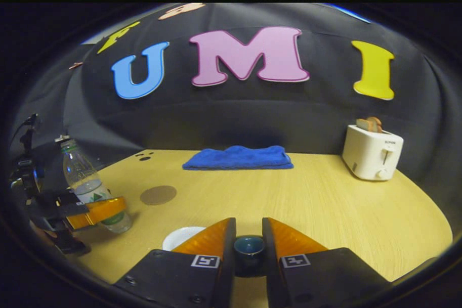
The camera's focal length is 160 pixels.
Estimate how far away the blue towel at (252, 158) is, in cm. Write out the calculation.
Actual span ~ 33.6 cm
Edges: (191, 158), (290, 158)
Apparent span = 290 - 191 = 99 px
Depth = focal length * actual span / apparent span = 160 * 33.6 / 99 = 54.3 cm
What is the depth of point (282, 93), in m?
0.470
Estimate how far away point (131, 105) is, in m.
0.532
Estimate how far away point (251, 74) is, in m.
0.445
